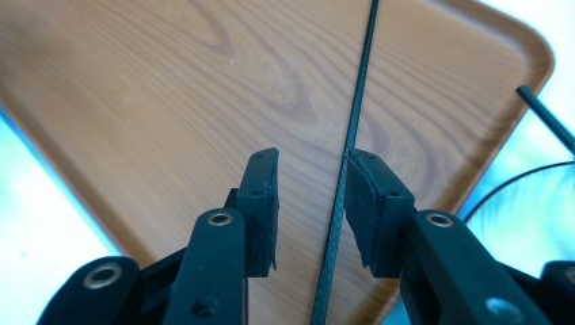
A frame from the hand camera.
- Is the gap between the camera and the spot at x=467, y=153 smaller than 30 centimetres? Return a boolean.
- True
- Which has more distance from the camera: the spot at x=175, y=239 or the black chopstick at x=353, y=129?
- The black chopstick at x=353, y=129.
